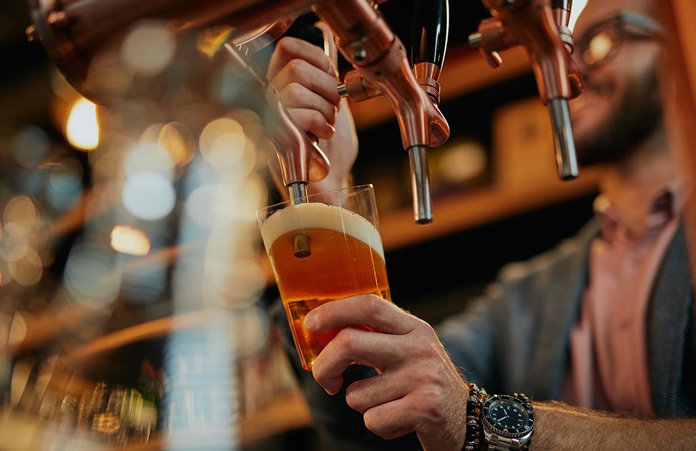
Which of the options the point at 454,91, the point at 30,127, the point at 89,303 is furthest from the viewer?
the point at 30,127

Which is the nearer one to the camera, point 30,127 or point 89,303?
point 89,303

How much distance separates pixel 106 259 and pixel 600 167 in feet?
6.38

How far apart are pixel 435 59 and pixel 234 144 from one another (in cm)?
218

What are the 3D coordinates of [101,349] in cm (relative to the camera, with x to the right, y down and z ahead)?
(-33, 16, 93)

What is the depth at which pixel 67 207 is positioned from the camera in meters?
3.04

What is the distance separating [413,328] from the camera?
73 cm

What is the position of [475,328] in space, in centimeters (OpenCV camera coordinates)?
(34, 28, 190)

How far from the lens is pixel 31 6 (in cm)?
53

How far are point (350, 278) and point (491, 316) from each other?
131 cm

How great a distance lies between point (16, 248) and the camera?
9.69ft

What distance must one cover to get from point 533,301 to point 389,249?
53 centimetres

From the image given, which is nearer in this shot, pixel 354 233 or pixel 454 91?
pixel 354 233

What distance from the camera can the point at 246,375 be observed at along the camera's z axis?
7.49 ft

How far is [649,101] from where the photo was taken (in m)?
1.82

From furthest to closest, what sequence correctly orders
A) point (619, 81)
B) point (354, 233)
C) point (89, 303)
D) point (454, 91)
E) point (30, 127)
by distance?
point (30, 127), point (89, 303), point (454, 91), point (619, 81), point (354, 233)

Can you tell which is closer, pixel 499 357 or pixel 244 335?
pixel 499 357

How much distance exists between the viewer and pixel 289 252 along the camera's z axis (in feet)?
2.22

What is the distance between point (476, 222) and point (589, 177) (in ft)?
1.11

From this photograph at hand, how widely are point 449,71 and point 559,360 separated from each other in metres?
0.99

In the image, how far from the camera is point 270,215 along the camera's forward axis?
70 centimetres

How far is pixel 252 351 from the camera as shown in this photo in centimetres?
236

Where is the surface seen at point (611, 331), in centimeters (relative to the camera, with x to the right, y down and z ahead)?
(63, 25, 170)
